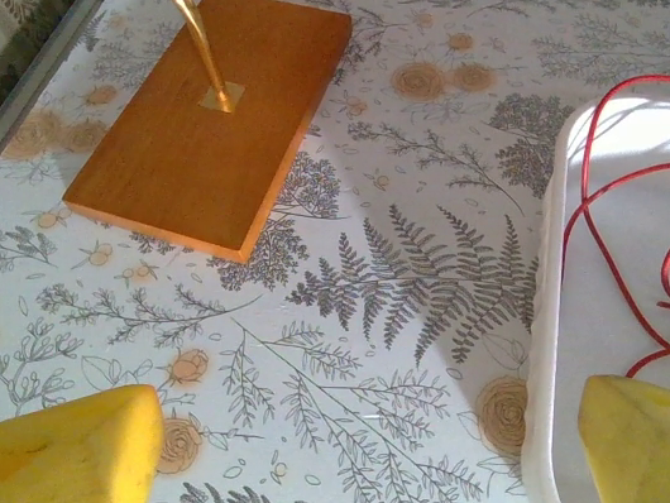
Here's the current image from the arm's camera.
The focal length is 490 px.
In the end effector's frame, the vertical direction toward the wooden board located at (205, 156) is down.
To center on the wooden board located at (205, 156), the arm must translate left.
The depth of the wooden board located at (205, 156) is 12.3 inches.
